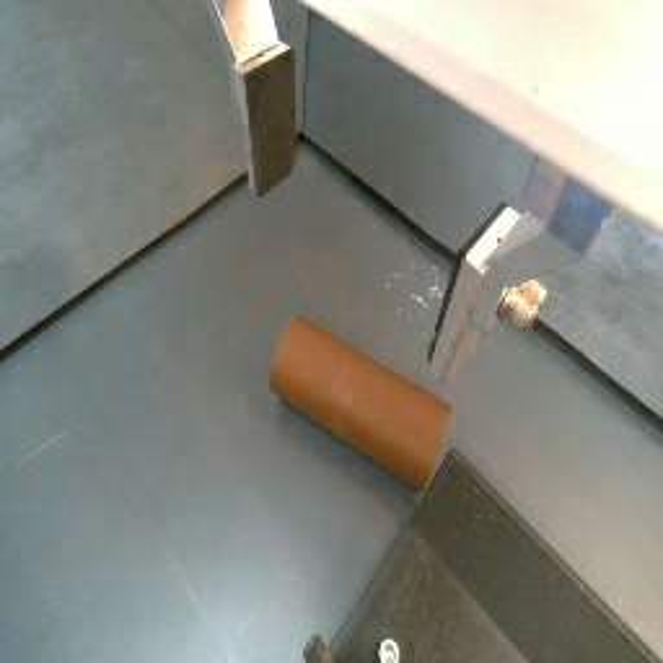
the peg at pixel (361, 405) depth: 0.222m.
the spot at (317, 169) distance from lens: 0.377m.
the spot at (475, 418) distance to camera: 0.260m.
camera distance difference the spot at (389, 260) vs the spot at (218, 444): 0.073m.
